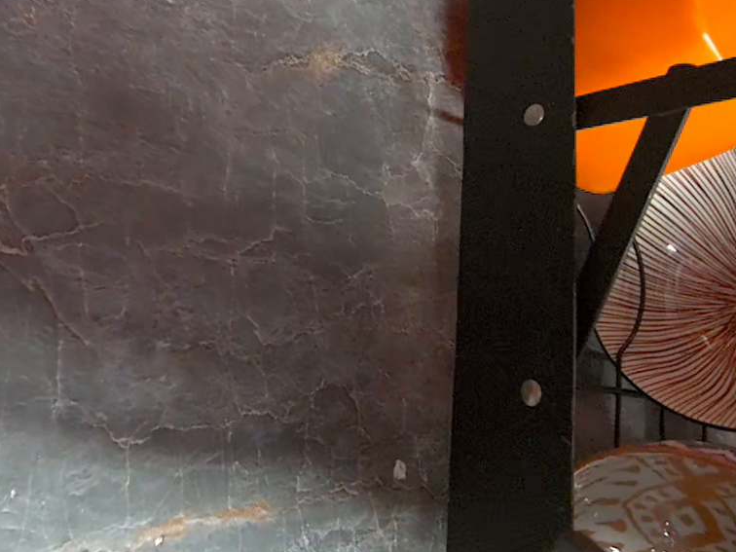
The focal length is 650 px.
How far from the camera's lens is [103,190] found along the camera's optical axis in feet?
0.682

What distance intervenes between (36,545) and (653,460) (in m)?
0.234

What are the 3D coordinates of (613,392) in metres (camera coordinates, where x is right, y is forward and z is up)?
(0.107, 0.345, -0.048)

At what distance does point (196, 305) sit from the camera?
22.9 centimetres

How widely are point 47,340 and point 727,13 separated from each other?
0.259m

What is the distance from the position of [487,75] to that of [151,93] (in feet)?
0.457

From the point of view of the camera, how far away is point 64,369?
19.8 cm

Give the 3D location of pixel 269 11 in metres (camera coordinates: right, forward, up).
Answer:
(-0.041, 0.255, 0.100)

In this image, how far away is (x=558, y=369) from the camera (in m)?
0.240

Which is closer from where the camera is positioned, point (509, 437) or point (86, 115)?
point (86, 115)

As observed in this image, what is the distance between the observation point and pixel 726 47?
0.258m

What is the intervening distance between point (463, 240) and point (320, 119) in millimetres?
73

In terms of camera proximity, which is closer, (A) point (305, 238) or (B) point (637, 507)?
(A) point (305, 238)

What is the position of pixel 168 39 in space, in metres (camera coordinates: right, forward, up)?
(-0.074, 0.225, 0.082)

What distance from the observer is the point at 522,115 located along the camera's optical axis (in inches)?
10.44

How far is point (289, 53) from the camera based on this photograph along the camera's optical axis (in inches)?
10.24

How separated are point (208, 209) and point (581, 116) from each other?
137 millimetres

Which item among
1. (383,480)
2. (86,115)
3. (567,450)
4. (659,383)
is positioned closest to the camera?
(86,115)

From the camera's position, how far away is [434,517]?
296mm

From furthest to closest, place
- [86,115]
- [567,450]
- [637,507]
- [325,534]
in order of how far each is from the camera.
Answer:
[637,507], [325,534], [567,450], [86,115]

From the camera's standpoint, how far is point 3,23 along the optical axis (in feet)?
0.613

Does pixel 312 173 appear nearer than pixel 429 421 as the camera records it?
Yes

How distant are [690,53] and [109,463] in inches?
9.42
